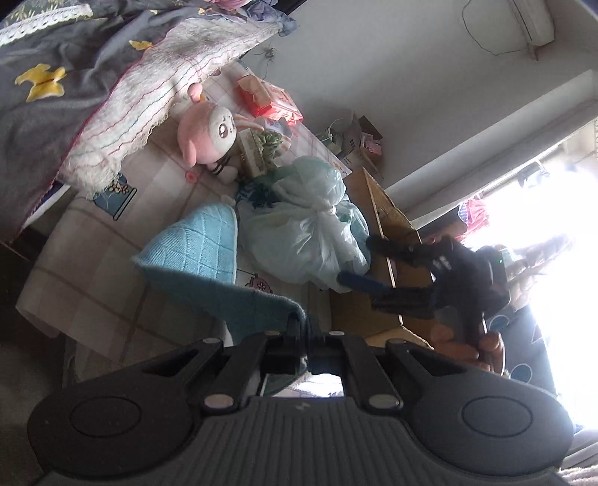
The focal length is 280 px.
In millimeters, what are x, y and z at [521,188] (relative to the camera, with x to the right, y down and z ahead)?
(2160, -667, 2086)

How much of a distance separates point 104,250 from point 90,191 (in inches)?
2.50

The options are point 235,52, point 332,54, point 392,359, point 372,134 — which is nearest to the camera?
point 392,359

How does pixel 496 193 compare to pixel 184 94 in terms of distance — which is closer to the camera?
pixel 184 94

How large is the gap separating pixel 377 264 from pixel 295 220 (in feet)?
0.486

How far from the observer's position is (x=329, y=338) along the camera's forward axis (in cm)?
10.2

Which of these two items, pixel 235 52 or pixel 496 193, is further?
pixel 496 193

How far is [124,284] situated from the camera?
21.1 cm

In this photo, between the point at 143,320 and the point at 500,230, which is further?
the point at 500,230

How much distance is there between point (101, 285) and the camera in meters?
0.192

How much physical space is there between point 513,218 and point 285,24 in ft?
8.986

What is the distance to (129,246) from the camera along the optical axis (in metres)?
0.229

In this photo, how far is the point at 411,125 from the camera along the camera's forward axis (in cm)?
199.3

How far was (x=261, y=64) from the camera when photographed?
1.681m

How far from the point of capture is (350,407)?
0.058 metres

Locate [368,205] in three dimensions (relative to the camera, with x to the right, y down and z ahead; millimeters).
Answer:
(128, -98, 532)

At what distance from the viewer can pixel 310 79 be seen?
1785 millimetres

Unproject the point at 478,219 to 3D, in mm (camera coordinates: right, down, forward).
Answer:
(1889, -391, 2571)

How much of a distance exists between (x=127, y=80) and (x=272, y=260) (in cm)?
28.1

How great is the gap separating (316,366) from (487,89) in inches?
94.95

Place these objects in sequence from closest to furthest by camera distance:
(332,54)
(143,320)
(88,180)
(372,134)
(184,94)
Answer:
(88,180)
(143,320)
(184,94)
(332,54)
(372,134)

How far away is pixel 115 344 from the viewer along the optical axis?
182 millimetres

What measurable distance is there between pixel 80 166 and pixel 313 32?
2033 millimetres
